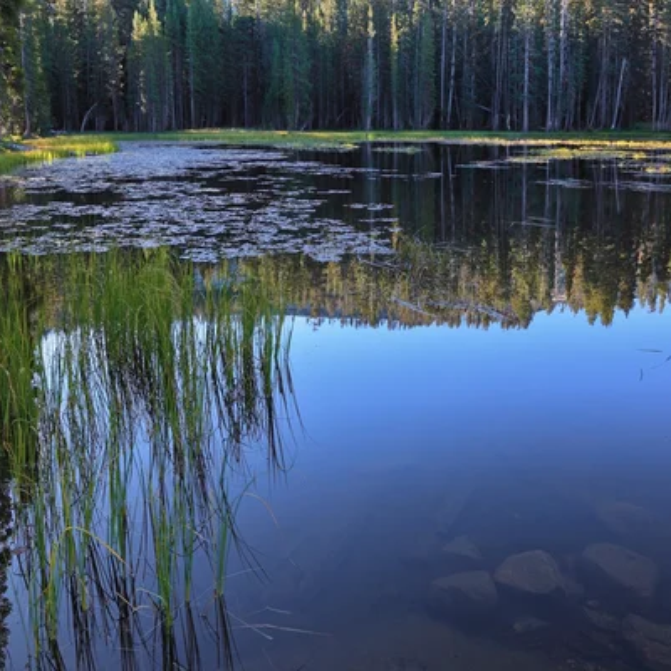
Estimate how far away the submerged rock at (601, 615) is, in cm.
348.6
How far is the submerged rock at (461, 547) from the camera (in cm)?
405.1
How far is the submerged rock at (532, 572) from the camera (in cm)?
382.0
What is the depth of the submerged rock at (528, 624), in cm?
344.3
